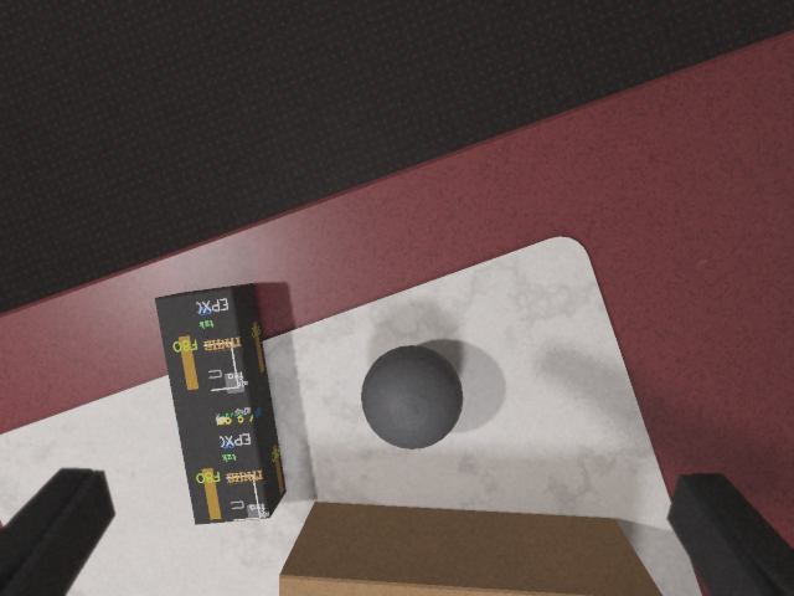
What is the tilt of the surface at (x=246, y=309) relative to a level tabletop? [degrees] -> 90 deg
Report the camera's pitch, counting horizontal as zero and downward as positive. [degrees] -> 82 deg
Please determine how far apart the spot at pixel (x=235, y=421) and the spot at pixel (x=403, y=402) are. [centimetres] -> 7.6 cm
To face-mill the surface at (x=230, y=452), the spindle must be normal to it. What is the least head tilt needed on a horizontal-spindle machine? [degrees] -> 90 deg
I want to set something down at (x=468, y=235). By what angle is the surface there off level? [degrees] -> 0 deg
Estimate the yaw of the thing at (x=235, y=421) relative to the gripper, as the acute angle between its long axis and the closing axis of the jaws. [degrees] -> 82 deg
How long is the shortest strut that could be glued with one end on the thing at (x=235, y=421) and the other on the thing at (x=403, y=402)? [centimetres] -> 4.7 cm
